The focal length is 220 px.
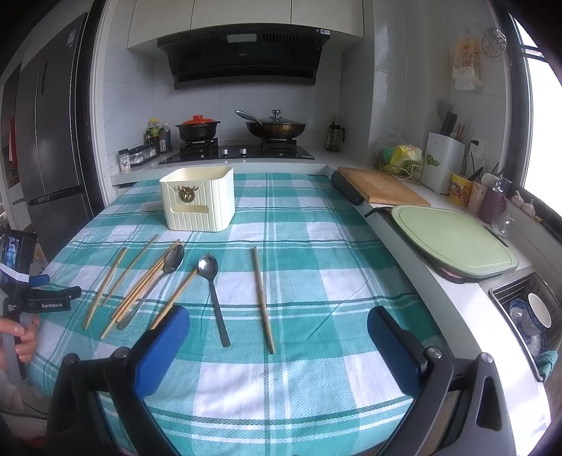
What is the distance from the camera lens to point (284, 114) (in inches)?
48.61

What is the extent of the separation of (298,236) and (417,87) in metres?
0.941

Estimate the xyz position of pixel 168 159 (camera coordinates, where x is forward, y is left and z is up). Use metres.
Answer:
(0.954, 0.561, 0.429)

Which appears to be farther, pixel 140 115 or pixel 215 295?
pixel 140 115

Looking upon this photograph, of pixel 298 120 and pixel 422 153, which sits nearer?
pixel 422 153

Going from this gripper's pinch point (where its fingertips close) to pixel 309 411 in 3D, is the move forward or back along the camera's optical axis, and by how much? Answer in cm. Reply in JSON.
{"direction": "forward", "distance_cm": 5.0}

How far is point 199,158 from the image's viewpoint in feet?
3.130

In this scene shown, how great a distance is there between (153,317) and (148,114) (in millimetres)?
1409

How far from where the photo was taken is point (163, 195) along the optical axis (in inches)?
17.33

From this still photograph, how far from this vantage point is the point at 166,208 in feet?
1.504

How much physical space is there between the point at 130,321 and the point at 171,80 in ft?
4.954

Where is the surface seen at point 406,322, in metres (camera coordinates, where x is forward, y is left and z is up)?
(0.279, -0.202, -0.126)

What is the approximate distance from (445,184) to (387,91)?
51.8 cm

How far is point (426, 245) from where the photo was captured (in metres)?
0.328

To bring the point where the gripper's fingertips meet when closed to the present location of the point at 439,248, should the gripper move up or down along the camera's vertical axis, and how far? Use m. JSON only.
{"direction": "up", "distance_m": 0.025}

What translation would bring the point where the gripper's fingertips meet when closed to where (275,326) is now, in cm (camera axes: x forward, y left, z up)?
(15.4, 0.3, -8.0)

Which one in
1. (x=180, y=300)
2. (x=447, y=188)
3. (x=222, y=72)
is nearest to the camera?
(x=180, y=300)

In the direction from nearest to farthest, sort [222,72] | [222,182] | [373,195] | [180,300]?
[180,300]
[222,182]
[373,195]
[222,72]

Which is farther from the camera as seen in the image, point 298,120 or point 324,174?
point 298,120

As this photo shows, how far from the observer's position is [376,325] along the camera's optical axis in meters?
0.101

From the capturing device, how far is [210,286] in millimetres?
343

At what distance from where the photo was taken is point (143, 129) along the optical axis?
103.4 cm

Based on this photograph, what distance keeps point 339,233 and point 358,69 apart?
3.350 feet

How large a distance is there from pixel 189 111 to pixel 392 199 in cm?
134.3

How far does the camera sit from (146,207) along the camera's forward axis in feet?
1.989

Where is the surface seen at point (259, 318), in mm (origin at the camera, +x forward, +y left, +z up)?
(295, 25, -109)

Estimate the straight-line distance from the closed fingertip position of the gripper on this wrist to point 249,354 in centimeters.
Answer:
15.8
